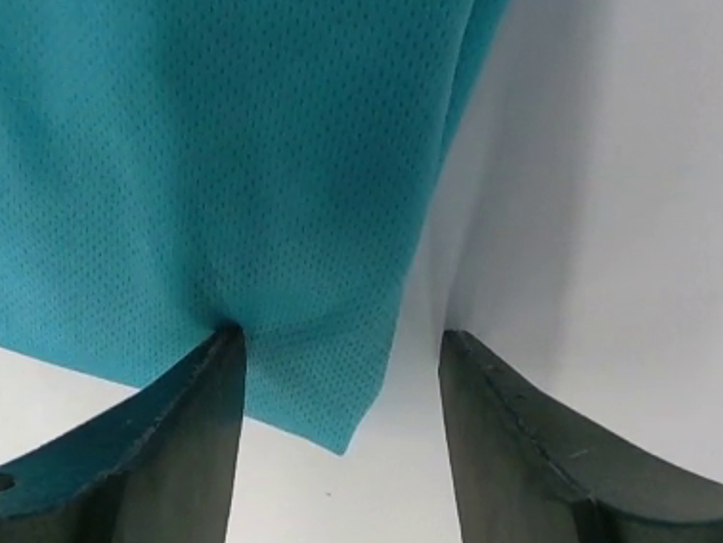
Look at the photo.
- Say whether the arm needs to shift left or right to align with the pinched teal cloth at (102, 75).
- left
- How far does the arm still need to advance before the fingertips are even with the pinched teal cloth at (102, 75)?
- roughly 1.7 cm
